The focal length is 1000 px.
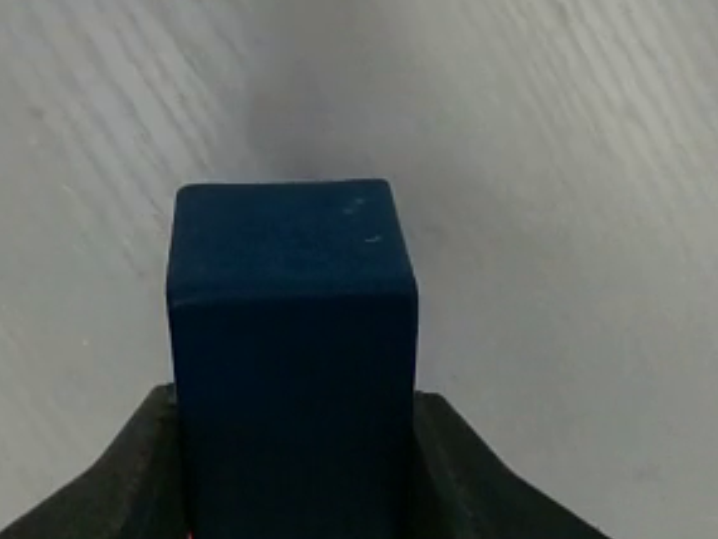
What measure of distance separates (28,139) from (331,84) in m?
0.053

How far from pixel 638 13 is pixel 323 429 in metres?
0.086

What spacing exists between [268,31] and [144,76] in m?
0.022

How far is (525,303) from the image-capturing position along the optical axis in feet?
0.588

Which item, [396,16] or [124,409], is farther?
[124,409]

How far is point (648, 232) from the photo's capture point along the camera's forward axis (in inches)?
6.86

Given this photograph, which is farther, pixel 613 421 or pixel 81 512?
pixel 613 421

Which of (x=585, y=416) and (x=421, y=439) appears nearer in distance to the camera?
(x=421, y=439)

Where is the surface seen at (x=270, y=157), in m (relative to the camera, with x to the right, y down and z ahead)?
(-0.015, -0.019, 0.169)

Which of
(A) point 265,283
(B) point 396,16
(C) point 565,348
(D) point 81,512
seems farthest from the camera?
(C) point 565,348

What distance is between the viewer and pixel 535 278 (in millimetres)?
177

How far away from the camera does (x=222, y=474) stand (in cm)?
12.7

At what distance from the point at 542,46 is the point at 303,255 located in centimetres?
6.5

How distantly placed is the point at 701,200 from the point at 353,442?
0.082m

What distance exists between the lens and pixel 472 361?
0.601 ft

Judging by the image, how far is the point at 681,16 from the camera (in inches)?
6.33

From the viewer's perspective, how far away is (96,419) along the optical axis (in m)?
0.188

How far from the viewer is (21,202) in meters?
0.172

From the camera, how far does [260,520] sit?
0.131 metres

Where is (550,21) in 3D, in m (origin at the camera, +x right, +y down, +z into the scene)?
(0.031, -0.040, 0.161)

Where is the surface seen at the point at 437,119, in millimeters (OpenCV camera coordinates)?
(13, -25, 167)

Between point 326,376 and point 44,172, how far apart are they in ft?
0.252

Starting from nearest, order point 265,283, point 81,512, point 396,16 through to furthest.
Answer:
1. point 81,512
2. point 265,283
3. point 396,16
